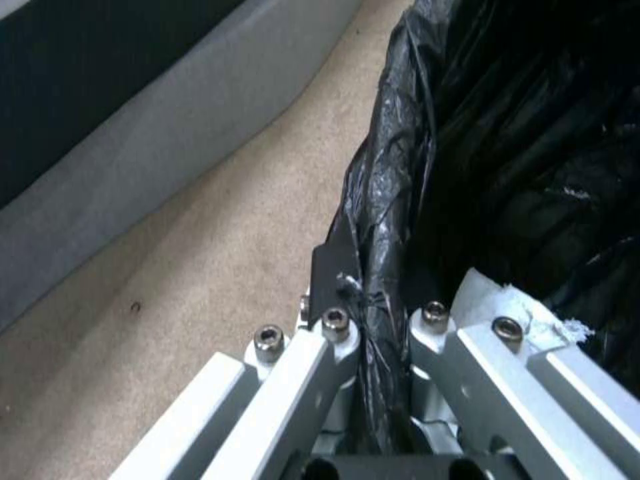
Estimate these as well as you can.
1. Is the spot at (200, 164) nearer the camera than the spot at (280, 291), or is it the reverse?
spot at (280, 291)
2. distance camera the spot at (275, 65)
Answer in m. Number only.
0.611
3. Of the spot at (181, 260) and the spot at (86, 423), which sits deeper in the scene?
spot at (181, 260)
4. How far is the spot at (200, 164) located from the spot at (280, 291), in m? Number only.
0.260
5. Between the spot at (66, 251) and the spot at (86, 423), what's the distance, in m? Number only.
0.219
